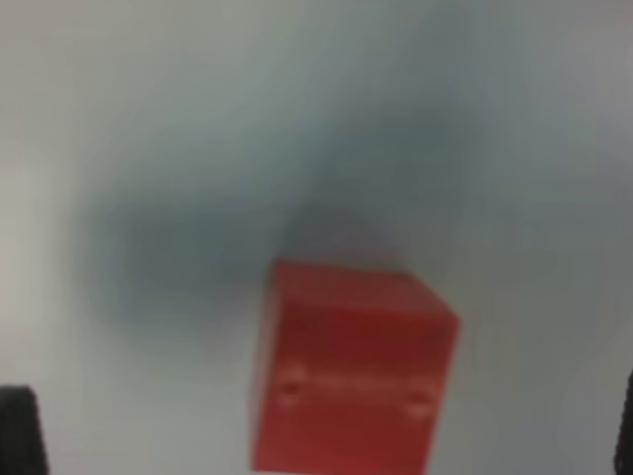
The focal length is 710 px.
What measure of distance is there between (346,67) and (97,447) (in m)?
0.12

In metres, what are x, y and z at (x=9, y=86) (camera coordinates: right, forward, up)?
(-0.074, 0.171, 0.036)

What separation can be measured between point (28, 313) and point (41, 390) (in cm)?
2.1

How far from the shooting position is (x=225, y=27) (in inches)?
6.96

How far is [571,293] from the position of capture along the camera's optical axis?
202 mm

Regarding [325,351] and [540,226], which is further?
[540,226]

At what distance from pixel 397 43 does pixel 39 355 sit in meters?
0.12

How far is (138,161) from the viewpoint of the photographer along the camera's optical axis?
0.584ft

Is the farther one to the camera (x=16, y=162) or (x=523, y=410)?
(x=523, y=410)

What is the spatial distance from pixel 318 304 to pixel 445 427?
0.07 m

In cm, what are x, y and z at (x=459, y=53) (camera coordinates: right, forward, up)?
(3.7, 18.7, 4.8)

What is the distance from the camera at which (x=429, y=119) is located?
7.42 inches

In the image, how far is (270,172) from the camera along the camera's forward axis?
0.18 meters

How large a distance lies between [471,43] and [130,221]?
0.326ft

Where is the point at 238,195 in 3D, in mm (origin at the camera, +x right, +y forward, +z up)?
(-20, 183, 11)

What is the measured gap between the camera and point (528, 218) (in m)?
0.20

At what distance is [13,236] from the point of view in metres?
0.18

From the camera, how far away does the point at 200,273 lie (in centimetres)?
18.5

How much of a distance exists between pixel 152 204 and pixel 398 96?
0.07 m

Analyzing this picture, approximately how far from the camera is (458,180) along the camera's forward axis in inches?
7.57
